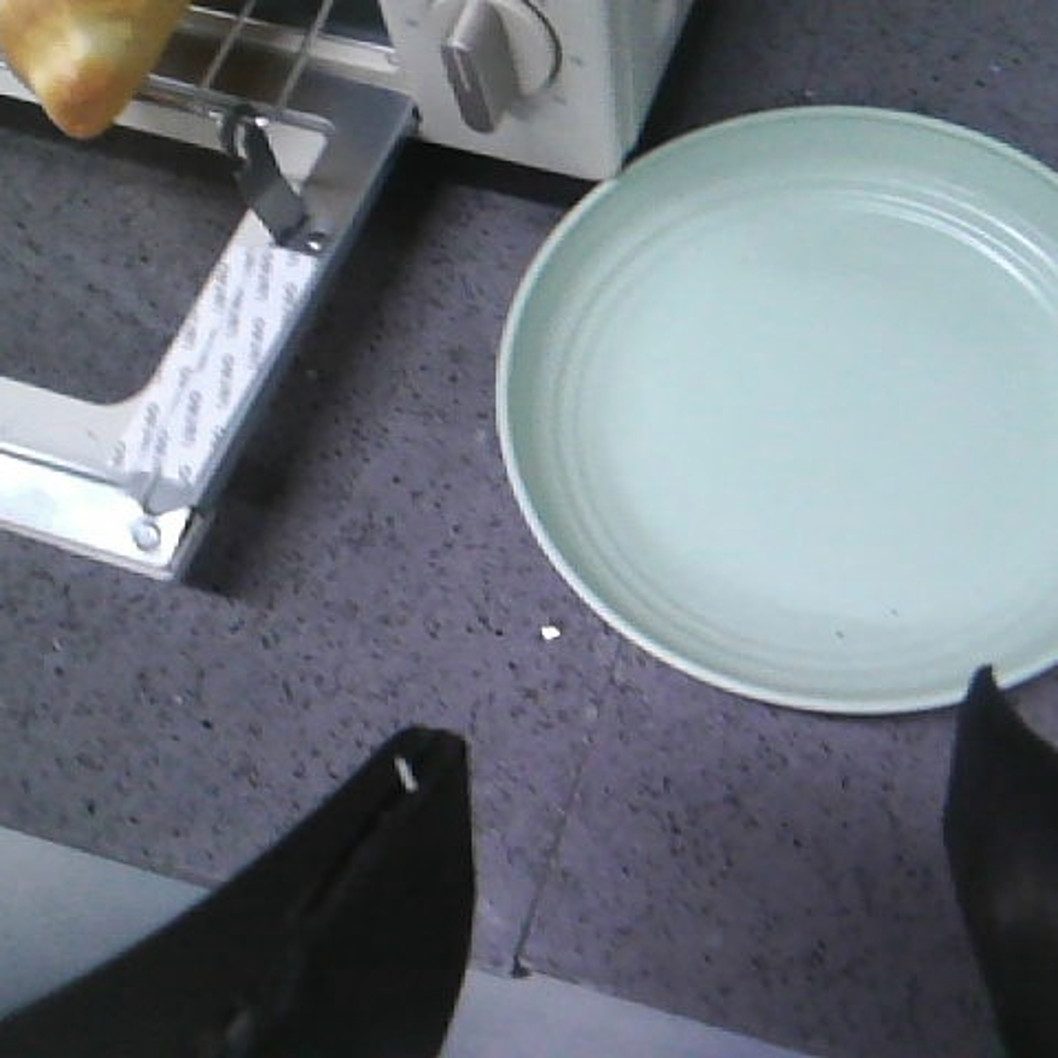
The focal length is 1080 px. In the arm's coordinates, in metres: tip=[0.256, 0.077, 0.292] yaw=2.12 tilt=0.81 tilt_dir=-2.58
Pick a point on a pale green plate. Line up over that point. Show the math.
Pale green plate: at (847, 391)
Going straight down, the gripper lands at: (716, 937)
Error right in the image ≈ 0.045 m
Error up in the image ≈ 0.156 m
Image right, in the arm's axes = (cos(yaw), sin(yaw)) = (cos(2.12), sin(2.12)) = (-0.522, 0.853)
Image up, in the arm's axes = (-sin(yaw), cos(yaw)) = (-0.853, -0.522)
Move = error right × image right + error up × image up = 0.045 × (-0.522, 0.853) + 0.156 × (-0.853, -0.522) = (-0.157, -0.043) m
New position = tip + move = (0.256, 0.077) + (-0.157, -0.043) = (0.099, 0.034) m
Distance to move = √((-0.157)² + (-0.043)²) = 0.163 m
Lined up to begin with (within 0.02 m)? 0.163 ≥ 0.02, so no
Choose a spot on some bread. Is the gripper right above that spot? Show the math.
Bread: at (82, 54)
Going straight down, the gripper lands at: (716, 937)
Error right in the image ≈ -0.151 m
Error up in the image ≈ 0.196 m
Image right, in the arm's axes = (cos(yaw), sin(yaw)) = (cos(2.12), sin(2.12)) = (-0.522, 0.853)
Image up, in the arm's axes = (-sin(yaw), cos(yaw)) = (-0.853, -0.522)
Move = error right × image right + error up × image up = -0.151 × (-0.522, 0.853) + 0.196 × (-0.853, -0.522) = (-0.088, -0.231) m
New position = tip + move = (0.256, 0.077) + (-0.088, -0.231) = (0.168, -0.154) m
Distance to move = √((-0.088)² + (-0.231)²) = 0.247 m
Lined up (within 0.02 m)? 0.247 ≥ 0.02, so no
